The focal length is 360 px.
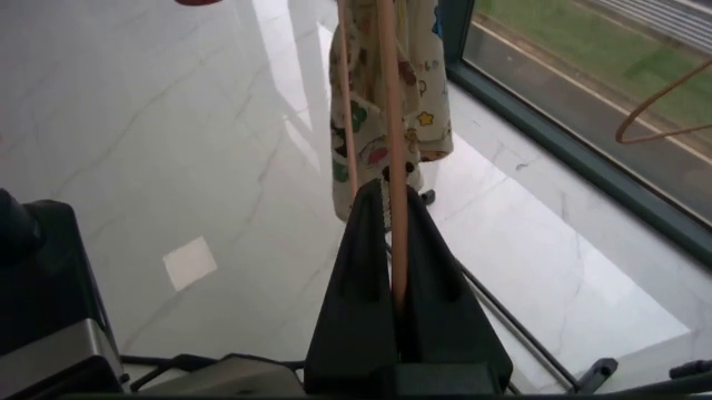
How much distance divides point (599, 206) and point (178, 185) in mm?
1604

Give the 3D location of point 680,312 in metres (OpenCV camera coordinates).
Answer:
(0.986, 0.339, 1.079)

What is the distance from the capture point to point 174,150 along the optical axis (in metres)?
1.557

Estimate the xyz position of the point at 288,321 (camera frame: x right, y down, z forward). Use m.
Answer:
(-0.204, 0.376, 1.122)

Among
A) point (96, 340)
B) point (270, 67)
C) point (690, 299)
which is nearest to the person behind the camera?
point (96, 340)

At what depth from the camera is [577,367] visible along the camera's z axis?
101.3cm

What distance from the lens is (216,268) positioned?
1230 mm

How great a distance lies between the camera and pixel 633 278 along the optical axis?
1.144 m

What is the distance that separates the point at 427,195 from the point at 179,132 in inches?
44.51

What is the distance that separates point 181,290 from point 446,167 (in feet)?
3.473

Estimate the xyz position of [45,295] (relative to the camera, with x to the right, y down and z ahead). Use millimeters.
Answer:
(-382, 116, 439)

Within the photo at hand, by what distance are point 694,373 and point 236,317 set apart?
1076mm

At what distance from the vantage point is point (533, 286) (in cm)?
115.2

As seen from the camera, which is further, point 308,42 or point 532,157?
point 308,42

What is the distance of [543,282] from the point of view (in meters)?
1.155

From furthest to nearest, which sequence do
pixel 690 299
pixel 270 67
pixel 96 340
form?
1. pixel 270 67
2. pixel 690 299
3. pixel 96 340

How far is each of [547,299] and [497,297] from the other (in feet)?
0.504

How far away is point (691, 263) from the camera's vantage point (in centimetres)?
115.6

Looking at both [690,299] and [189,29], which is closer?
[690,299]

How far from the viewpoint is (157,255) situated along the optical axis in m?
1.264

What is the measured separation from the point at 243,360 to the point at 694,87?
142.5cm

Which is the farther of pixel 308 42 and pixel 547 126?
pixel 308 42

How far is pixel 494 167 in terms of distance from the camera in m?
1.422
